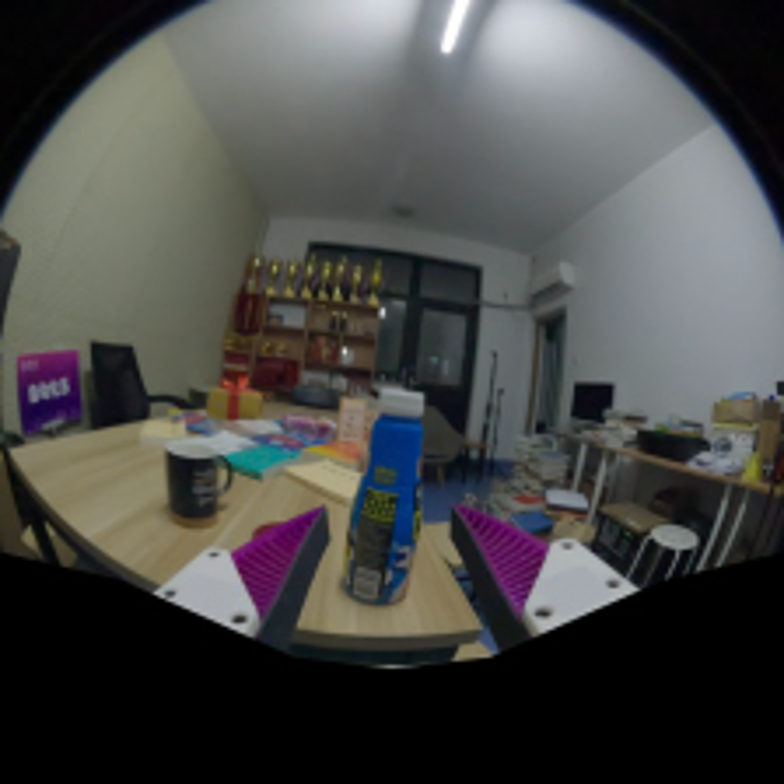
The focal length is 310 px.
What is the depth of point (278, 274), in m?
3.741
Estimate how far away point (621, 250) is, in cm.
202.0
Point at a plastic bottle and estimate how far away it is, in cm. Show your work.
Location: (386, 523)
Opposite edges: (358, 492), (417, 502)
Size in pixels = √((417 - 358)² + (502 - 492)²) = 60 px
Actual size ≈ 4.3 cm
Distance from the camera = focal length · actual size / size in pixels = 310 · 4.3 / 60 = 22.2 cm
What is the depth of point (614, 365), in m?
2.240
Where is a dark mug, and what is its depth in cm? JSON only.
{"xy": [190, 470], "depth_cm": 29.3}
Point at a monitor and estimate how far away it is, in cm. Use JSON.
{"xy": [589, 400], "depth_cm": 242.3}
